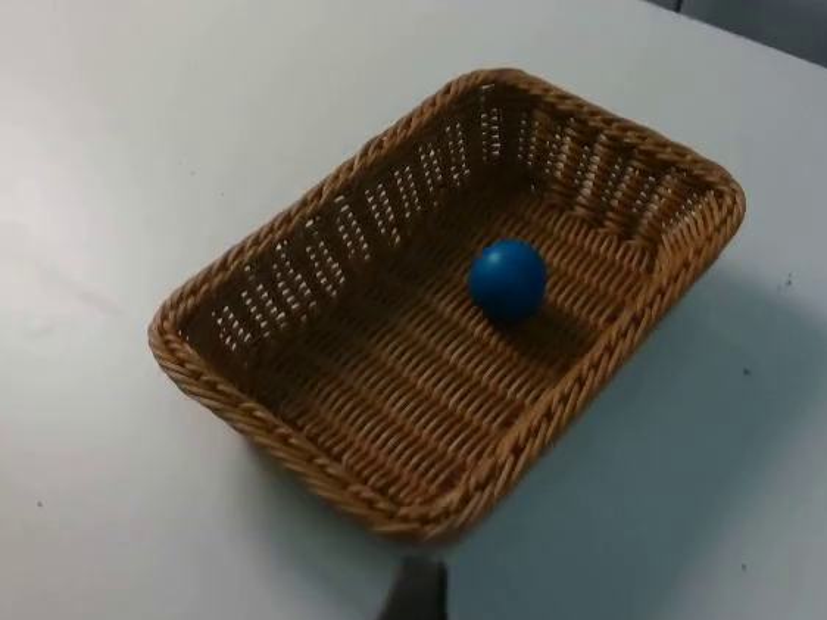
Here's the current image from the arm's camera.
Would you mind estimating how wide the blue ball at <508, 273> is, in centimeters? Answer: Just about 4.1 centimeters.
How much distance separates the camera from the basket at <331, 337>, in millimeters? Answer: Looks like 513 millimeters.
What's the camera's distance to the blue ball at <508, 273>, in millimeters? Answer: About 489 millimeters from the camera.
